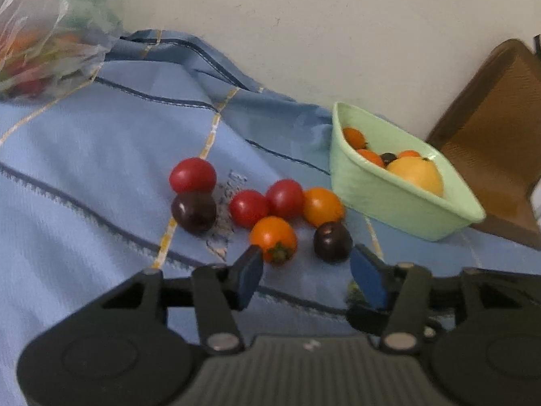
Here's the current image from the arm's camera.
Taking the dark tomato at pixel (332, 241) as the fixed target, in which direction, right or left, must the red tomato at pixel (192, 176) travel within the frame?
right
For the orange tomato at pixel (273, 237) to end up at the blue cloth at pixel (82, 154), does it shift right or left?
left
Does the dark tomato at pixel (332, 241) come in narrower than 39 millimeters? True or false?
true
